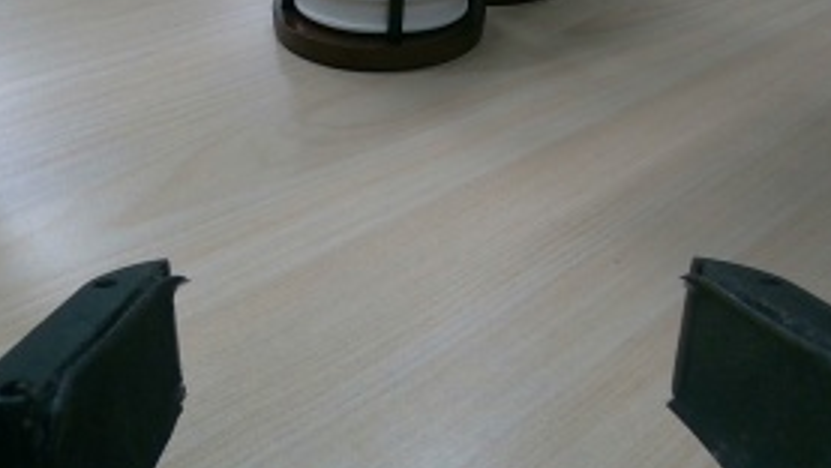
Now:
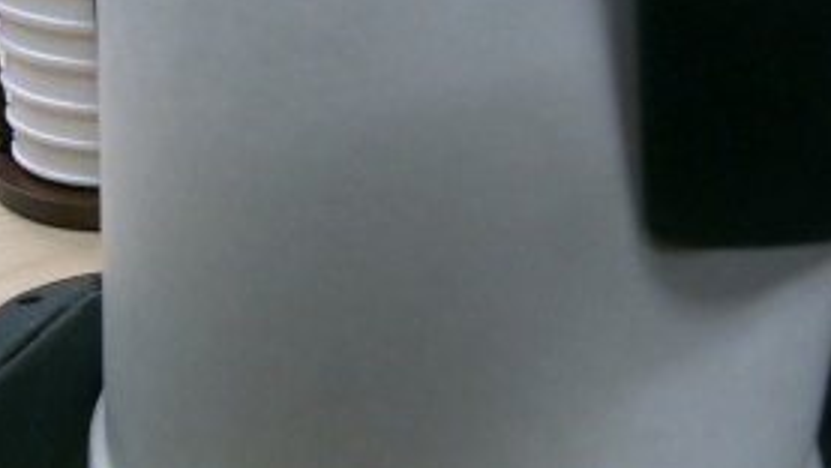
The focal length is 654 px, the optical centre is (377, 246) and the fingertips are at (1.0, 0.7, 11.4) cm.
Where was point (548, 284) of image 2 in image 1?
out of view
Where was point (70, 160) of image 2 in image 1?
[357, 9]
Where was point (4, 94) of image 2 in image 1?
out of view
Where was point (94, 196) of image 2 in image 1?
[382, 39]
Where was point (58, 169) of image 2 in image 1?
[344, 18]
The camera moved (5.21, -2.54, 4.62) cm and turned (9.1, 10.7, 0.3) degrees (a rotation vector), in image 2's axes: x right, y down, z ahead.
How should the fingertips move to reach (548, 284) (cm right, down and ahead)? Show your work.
Match in image 1: out of view, so can't triangulate
Depth: about 4.7 cm
Right of the camera = (x - centre x) * depth / focal length = (548 - 377) * 4.7 / 654 = 1.2 cm
Down from the camera = (y - centre y) * depth / focal length = (284 - 246) * 4.7 / 654 = 0.3 cm
From the fingertips = (right, down, depth) - fingertips = (1.2, 0.3, 4.7) - (1.0, 0.7, 11.4) = (0.2, -0.4, -6.7) cm
Between the fingers? no
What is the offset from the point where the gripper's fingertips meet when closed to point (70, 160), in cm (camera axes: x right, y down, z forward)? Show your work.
Match in image 1: (357, 9)
Lens distortion: small
Corrected for the turn = (357, 9) rotated by (-9.1, -10.7, -0.3) degrees = (235, 118)
Disparity in x = 235 - 70 = 165 px
Pixels from centre = 235 - 377 = -142 px
Depth = (focal length * move right - pixels from centre * move ahead) / disparity = (654 * 5.21 - (-142) * 4.62) / 165 = (3407.34 - (-656.04)) / 165 = 4063.38 / 165 = 24.6 cm
Right of the camera = (x - centre x) * depth / focal length = (70 - 377) * 24.6 / 654 = -11.5 cm
Down from the camera = (y - centre y) * depth / focal length = (160 - 246) * 24.6 / 654 = -3.2 cm
From the fingertips = (right, down, depth) - fingertips = (-11.5, -3.2, 24.6) - (1.0, 0.7, 11.4) = (-12.5, -3.9, 13.2) cm
Between the fingers? no
